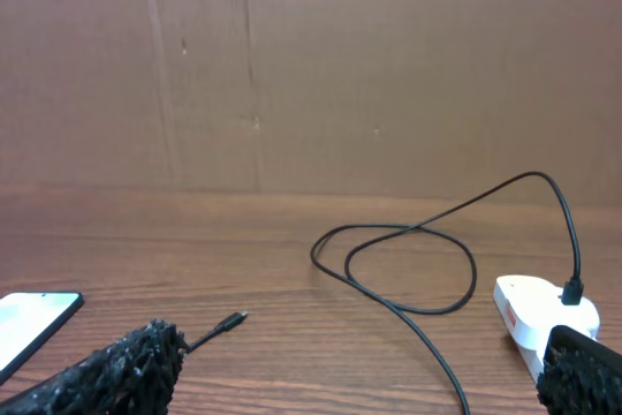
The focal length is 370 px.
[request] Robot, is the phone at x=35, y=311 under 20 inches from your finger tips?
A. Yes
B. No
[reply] A
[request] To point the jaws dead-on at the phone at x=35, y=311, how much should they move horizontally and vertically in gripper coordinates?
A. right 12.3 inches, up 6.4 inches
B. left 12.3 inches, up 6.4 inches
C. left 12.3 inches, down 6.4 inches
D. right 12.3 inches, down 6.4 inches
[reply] C
